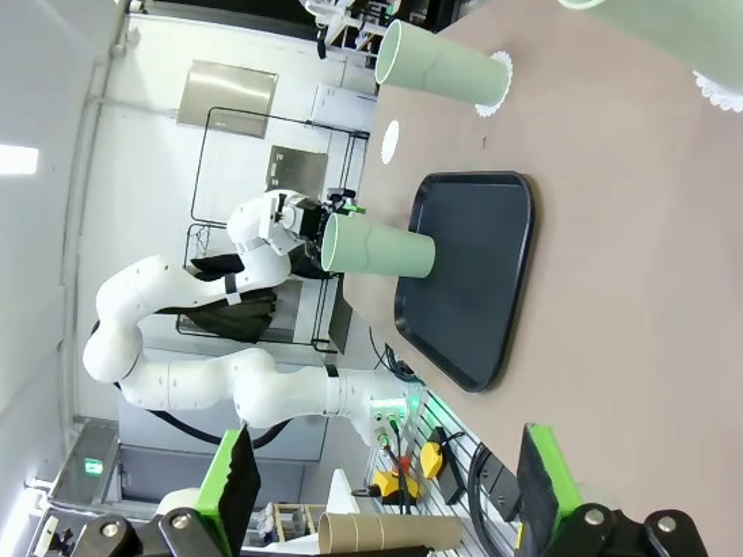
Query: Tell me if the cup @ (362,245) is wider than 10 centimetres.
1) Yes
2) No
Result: 2) No
